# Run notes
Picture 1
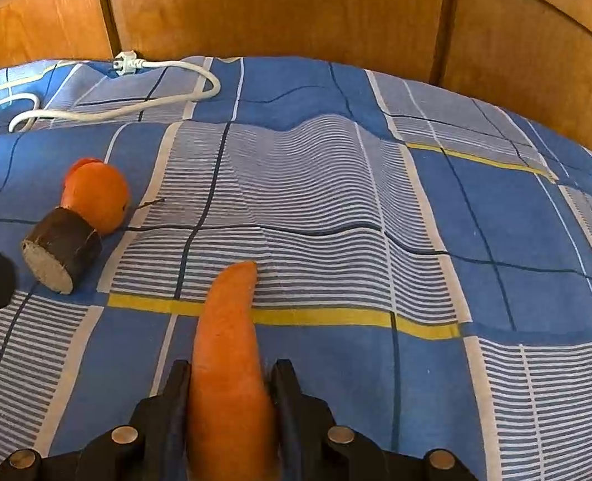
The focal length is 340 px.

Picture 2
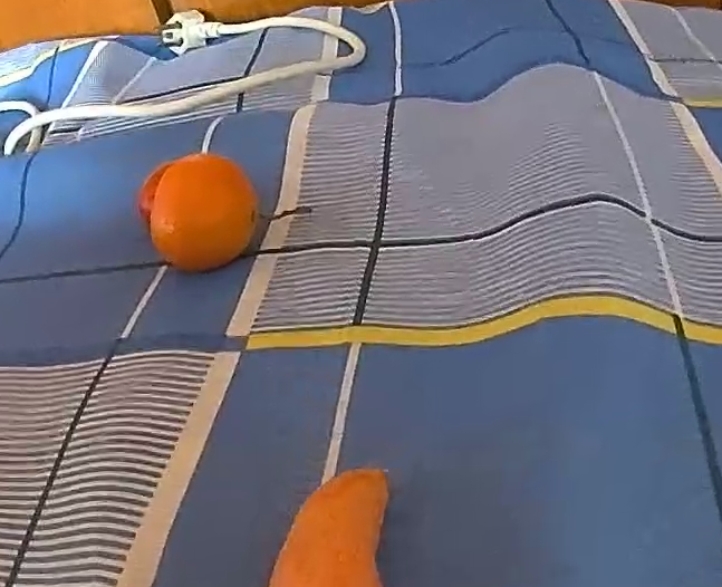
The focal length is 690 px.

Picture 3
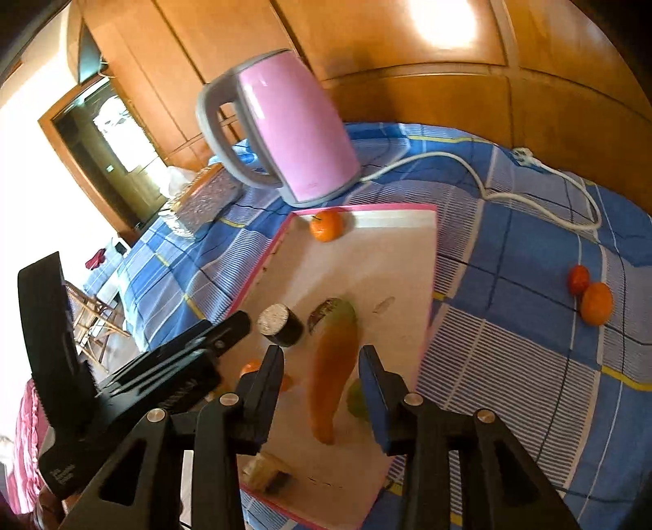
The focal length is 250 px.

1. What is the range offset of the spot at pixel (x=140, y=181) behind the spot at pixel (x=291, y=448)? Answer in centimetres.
approximately 264.1 cm
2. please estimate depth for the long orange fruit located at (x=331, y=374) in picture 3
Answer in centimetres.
approximately 16.9 cm
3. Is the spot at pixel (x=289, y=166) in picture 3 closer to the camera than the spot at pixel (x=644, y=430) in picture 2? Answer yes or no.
no
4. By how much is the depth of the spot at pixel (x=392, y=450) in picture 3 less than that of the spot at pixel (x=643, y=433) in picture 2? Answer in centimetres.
8.2 cm
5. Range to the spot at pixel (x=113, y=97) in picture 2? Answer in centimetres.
approximately 39.1 cm
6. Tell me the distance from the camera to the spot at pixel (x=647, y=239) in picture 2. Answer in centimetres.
approximately 19.6 cm
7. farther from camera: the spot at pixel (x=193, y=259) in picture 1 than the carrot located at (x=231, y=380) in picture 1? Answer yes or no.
yes
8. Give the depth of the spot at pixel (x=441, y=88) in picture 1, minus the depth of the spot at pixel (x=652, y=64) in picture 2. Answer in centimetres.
6.1 cm
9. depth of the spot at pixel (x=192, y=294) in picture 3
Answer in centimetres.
approximately 33.3 cm
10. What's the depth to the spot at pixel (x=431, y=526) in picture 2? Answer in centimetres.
approximately 13.7 cm
